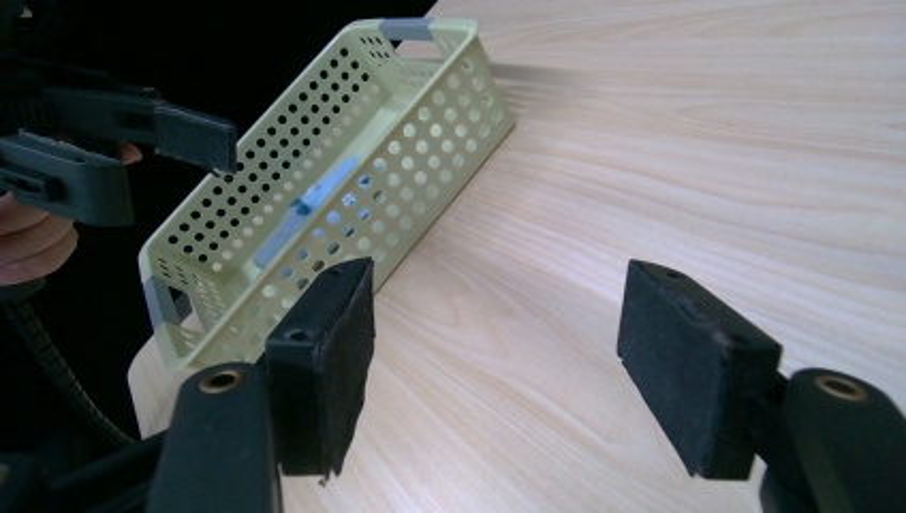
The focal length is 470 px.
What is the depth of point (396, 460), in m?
0.257
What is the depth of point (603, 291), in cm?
24.7
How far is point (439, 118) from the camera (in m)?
0.315
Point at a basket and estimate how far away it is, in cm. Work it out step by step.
Pixel: (432, 112)
Edges: (167, 366), (475, 34)
Span in the image = sqrt((475 - 167)^2 + (366 - 34)^2) = 453 px
Real span: about 28.2 cm
Depth = focal length * real span / span in the image = 470 * 28.2 / 453 = 29.3 cm
